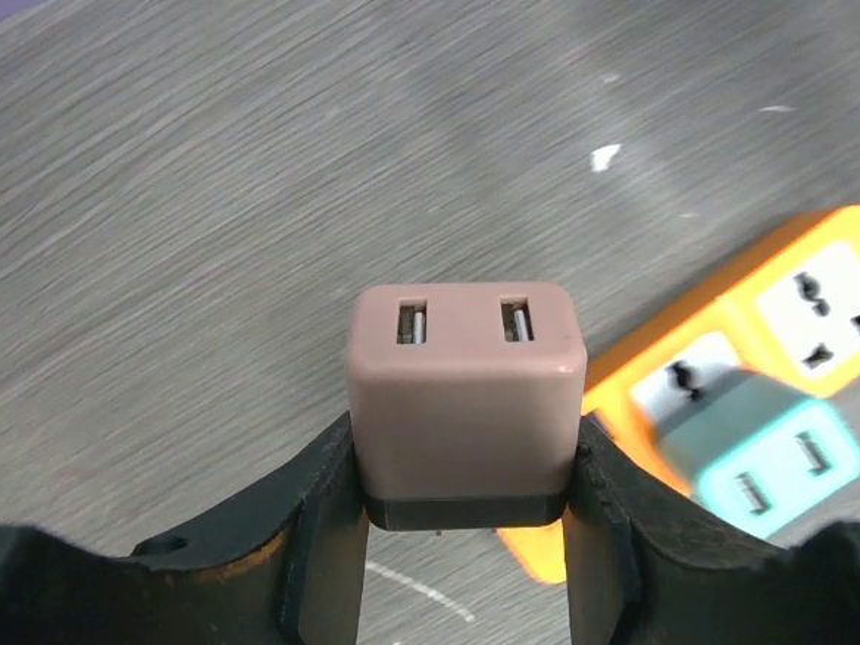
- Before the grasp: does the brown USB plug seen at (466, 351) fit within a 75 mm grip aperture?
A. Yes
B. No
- A
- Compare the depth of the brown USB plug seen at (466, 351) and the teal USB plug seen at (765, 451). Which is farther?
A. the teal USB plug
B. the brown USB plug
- A
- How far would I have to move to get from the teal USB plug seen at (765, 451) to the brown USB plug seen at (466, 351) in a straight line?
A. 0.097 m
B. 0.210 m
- A
